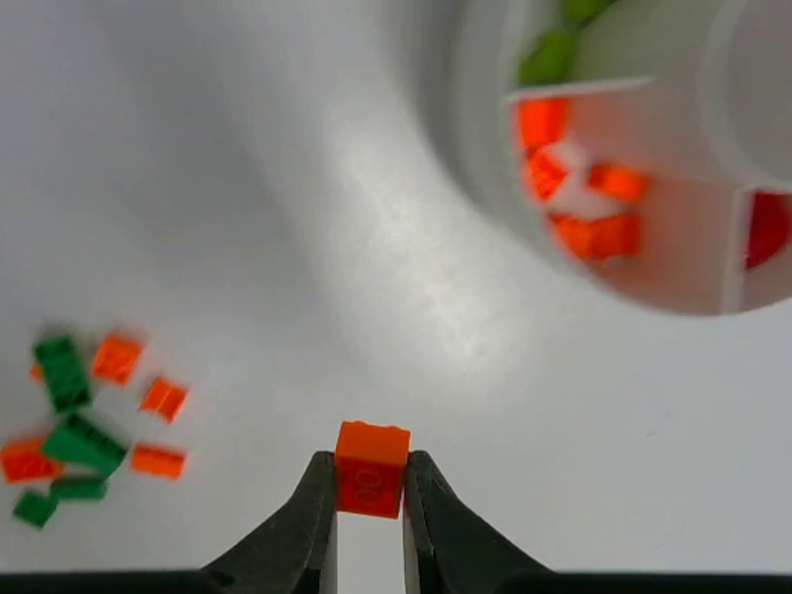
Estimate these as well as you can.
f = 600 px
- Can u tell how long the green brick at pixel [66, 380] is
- 3.2 centimeters
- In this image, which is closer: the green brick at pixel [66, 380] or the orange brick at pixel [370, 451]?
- The orange brick
